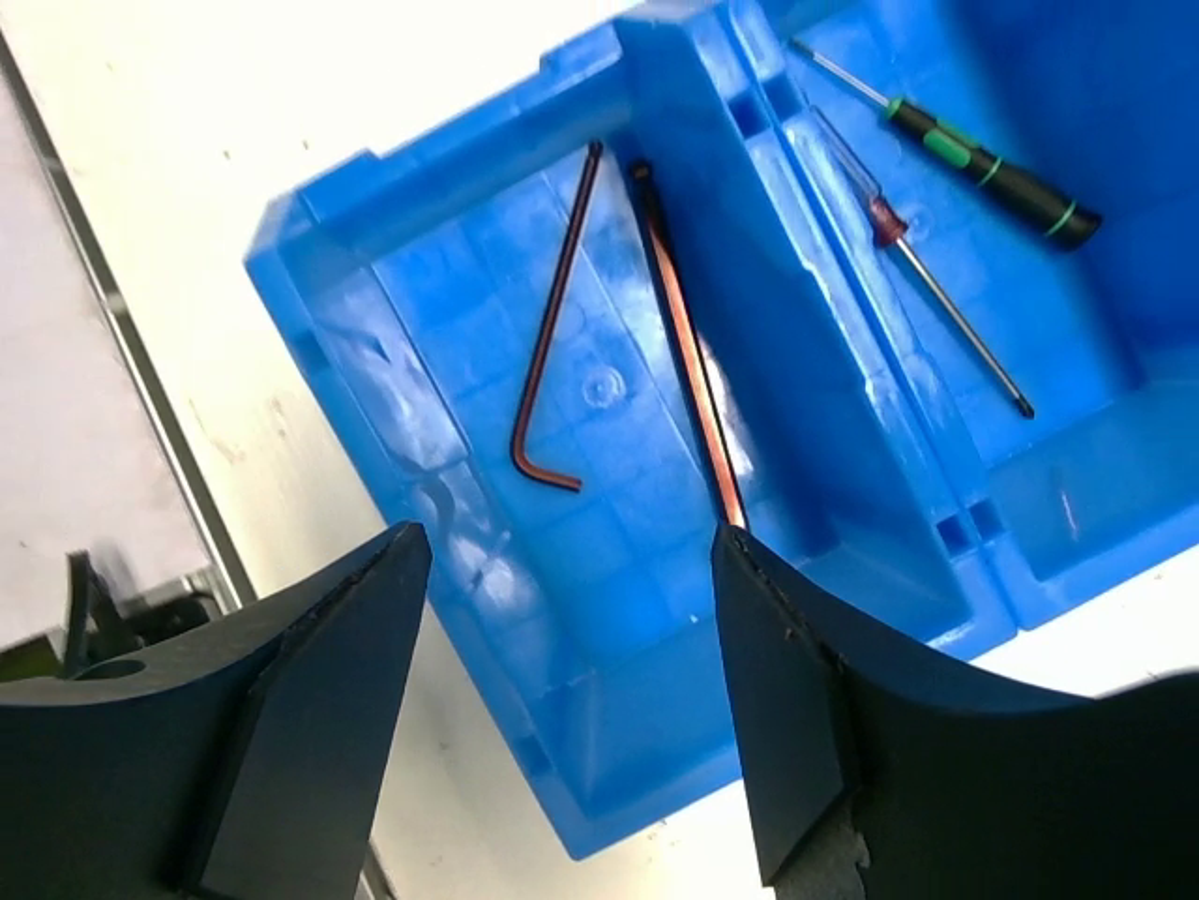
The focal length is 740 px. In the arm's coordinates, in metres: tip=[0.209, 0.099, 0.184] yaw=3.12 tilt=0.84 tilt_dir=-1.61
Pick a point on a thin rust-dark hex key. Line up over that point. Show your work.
Thin rust-dark hex key: pixel (568, 482)
Going straight down, the gripper lands at: (580, 480)
Gap right in the picture ~ -0.006 m
Gap up in the picture ~ -0.001 m
Picture right, in the arm's axes = (cos(yaw), sin(yaw)) = (cos(3.12), sin(3.12)) = (-1.000, 0.022)
Picture up, in the arm's axes = (-sin(yaw), cos(yaw)) = (-0.022, -1.000)
Move = gap right * picture right + gap up * picture up = -0.006 * (-1.000, 0.022) + (-0.001) * (-0.022, -1.000) = (0.006, 0.001) m
Goal = tip + move = (0.209, 0.099) + (0.006, 0.001) = (0.215, 0.100) m
Length of the move = sqrt(0.006**2 + 0.001**2) = 0.006 m
Lined up before moving (within 0.02 m)? 0.006 < 0.02, so yes
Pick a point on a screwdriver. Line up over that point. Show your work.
Screwdriver: pixel (1059, 216)
Going straight down, the gripper lands at: (580, 480)
Gap right in the picture ~ 0.193 m
Gap up in the picture ~ 0.109 m
Picture right, in the arm's axes = (cos(yaw), sin(yaw)) = (cos(3.12), sin(3.12)) = (-1.000, 0.022)
Picture up, in the arm's axes = (-sin(yaw), cos(yaw)) = (-0.022, -1.000)
Move = gap right * picture right + gap up * picture up = 0.193 * (-1.000, 0.022) + 0.109 * (-0.022, -1.000) = (-0.195, -0.105) m
Goal = tip + move = (0.209, 0.099) + (-0.195, -0.105) = (0.014, -0.006) m
Length of the move = sqrt((-0.195)**2 + (-0.105)**2) = 0.221 m
Lined up before moving (within 0.02 m)? 0.221 >= 0.02, so no
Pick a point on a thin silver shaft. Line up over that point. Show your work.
Thin silver shaft: pixel (905, 248)
Going straight down, the gripper lands at: (580, 480)
Gap right in the picture ~ 0.135 m
Gap up in the picture ~ 0.098 m
Picture right, in the arm's axes = (cos(yaw), sin(yaw)) = (cos(3.12), sin(3.12)) = (-1.000, 0.022)
Picture up, in the arm's axes = (-sin(yaw), cos(yaw)) = (-0.022, -1.000)
Move = gap right * picture right + gap up * picture up = 0.135 * (-1.000, 0.022) + 0.098 * (-0.022, -1.000) = (-0.137, -0.095) m
Goal = tip + move = (0.209, 0.099) + (-0.137, -0.095) = (0.072, 0.004) m
Length of the move = sqrt((-0.137)**2 + (-0.095)**2) = 0.167 m
Lined up before moving (within 0.02 m)? 0.167 >= 0.02, so no
